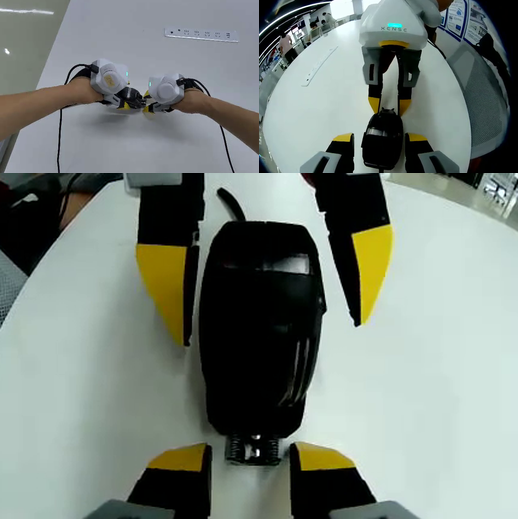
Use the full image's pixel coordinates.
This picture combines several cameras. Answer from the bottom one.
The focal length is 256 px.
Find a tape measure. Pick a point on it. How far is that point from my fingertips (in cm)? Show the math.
Where the fingertips would meet: pixel (263, 439), depth ≈ 12.5 cm
Tape measure: pixel (263, 323), depth ≈ 8.3 cm
Ahead = object depth − fingertip depth = 8.3 − 12.5 = -4.2 cm
Right of the fingertips ≈ -0.1 cm
Down from the fingertips ≈ -6.1 cm
Straight-line distance = √(ahead² + right² + down²) = √((-4.2)² + (-0.1)² + (-6.1)²) = 7.4 cm
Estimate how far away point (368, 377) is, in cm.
15.2
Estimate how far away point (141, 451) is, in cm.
12.2
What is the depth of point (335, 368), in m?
0.156
